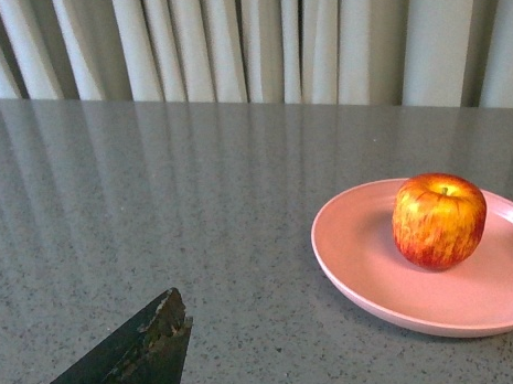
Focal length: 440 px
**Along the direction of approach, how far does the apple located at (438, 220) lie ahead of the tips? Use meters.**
0.181 meters

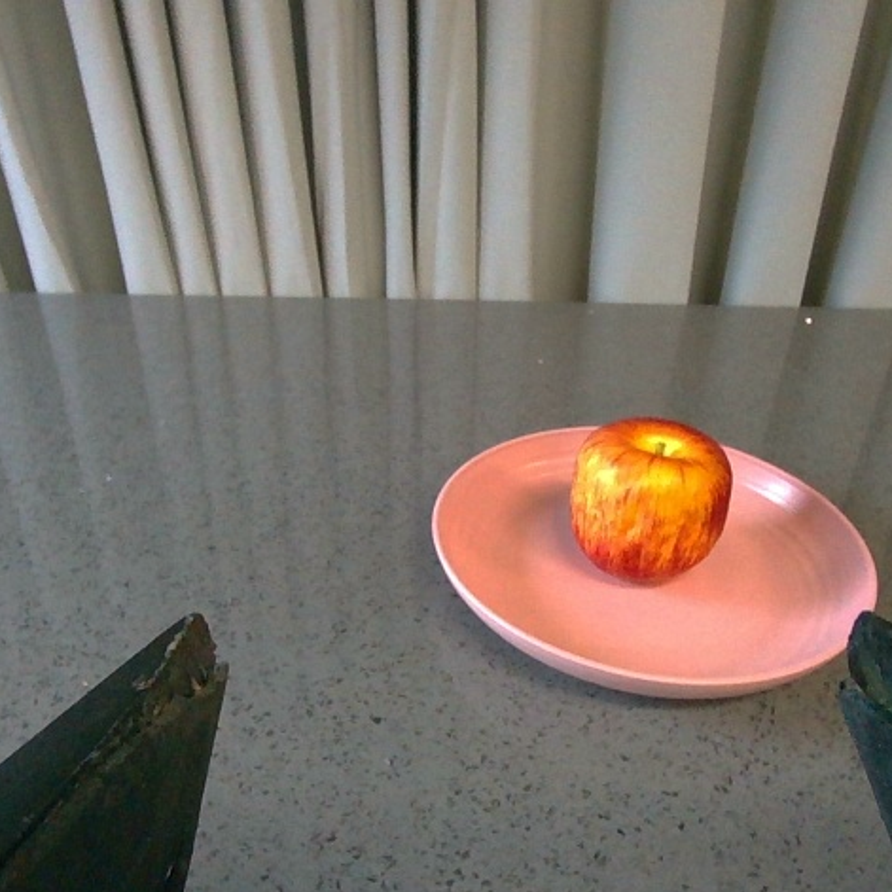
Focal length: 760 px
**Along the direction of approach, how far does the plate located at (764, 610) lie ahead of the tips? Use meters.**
0.175 meters

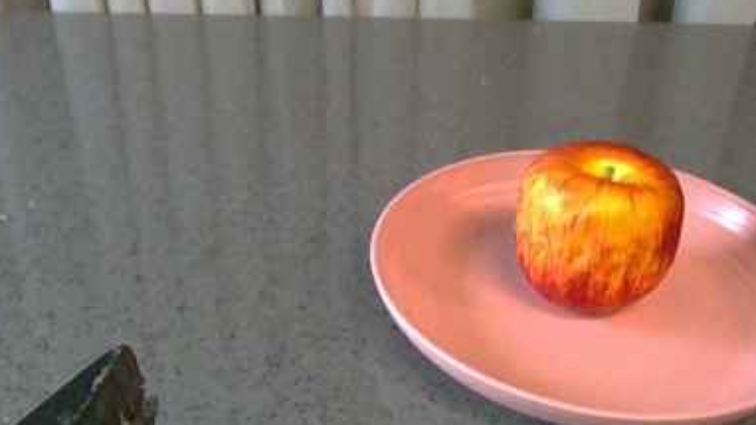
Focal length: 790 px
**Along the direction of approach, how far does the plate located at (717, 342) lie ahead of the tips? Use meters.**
0.174 meters

